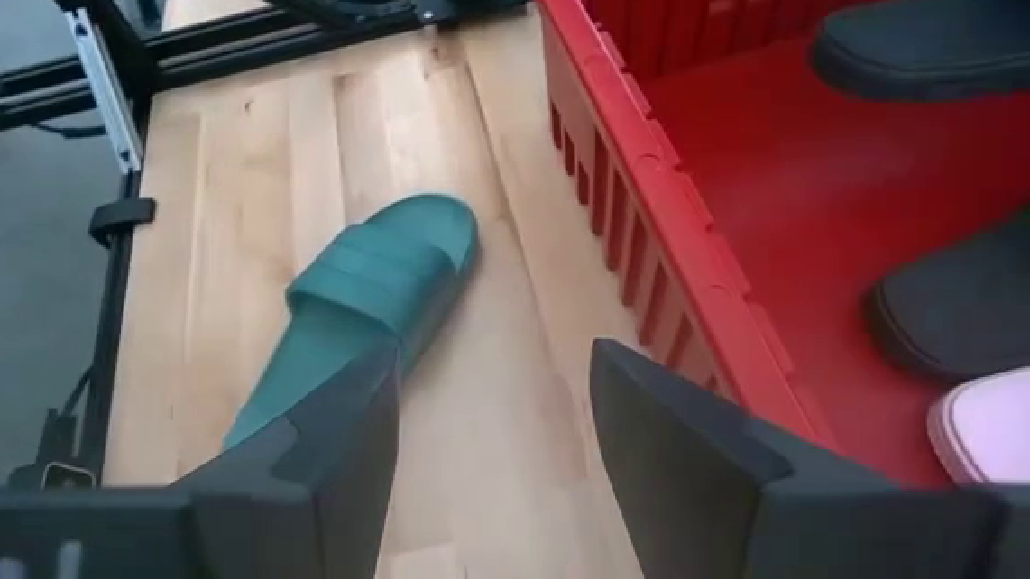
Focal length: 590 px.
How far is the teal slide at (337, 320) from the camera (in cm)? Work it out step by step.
Actual size ≈ 10.0 cm
Endpoints: (289, 289), (412, 368)
Size in the image = sqrt((412 - 289)^2 + (368 - 289)^2) = 146 px
Depth = focal length * actual size / size in the image = 590 * 10.0 / 146 = 40.4 cm
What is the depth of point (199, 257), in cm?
50.5
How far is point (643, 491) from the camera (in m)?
0.084
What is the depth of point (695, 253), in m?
0.212
